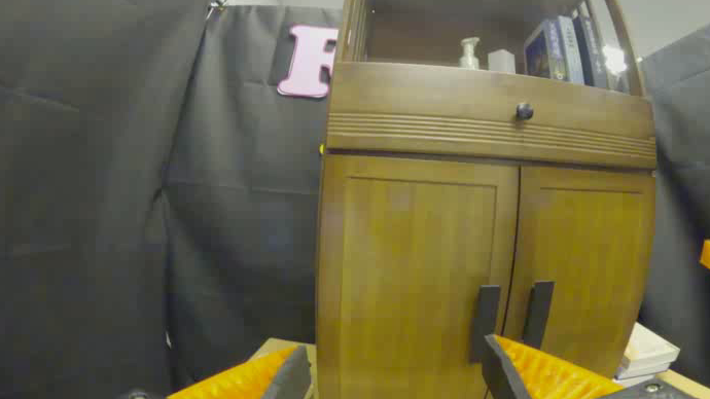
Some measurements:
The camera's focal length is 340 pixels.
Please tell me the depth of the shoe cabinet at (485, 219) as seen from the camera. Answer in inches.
Around 18.7 in.

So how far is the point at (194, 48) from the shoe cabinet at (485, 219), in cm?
Around 127.7 cm.

